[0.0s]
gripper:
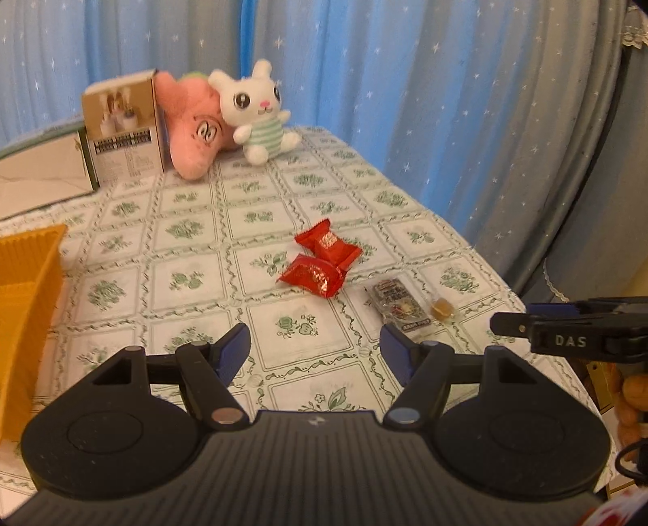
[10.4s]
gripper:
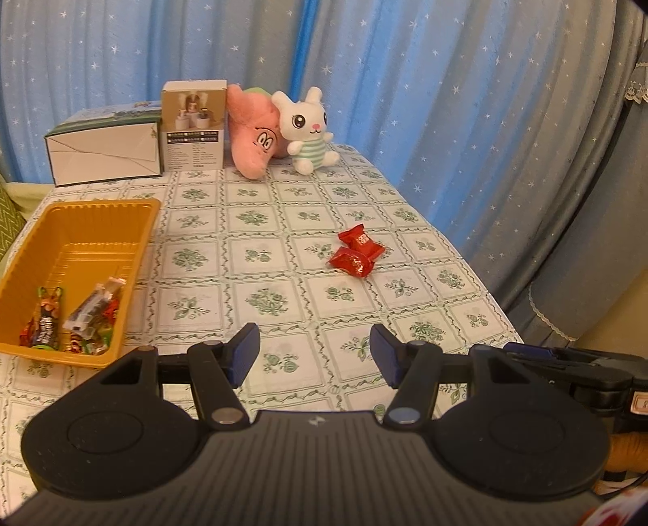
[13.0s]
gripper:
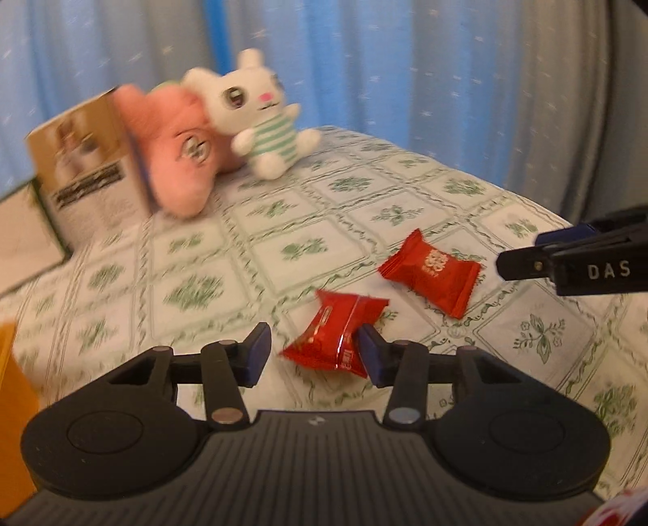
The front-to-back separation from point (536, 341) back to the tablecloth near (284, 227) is 5.3 inches.
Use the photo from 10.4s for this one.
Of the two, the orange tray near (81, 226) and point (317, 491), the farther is the orange tray near (81, 226).
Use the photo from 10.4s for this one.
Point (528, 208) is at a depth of 38.6 inches.
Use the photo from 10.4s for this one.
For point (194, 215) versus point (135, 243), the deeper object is point (194, 215).
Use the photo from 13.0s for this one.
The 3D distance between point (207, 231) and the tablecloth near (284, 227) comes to 3.3 inches.
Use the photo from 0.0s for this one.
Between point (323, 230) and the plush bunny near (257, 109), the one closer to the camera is point (323, 230).
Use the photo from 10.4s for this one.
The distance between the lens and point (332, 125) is 32.1 inches.
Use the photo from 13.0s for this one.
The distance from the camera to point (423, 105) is 25.5 inches.
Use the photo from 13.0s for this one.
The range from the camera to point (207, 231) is 12.1 inches.
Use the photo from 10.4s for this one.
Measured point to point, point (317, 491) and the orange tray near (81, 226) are 19.8 inches apart.
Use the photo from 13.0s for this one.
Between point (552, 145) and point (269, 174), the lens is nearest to point (269, 174).
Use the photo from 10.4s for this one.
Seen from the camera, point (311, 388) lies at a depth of 11.9 inches.
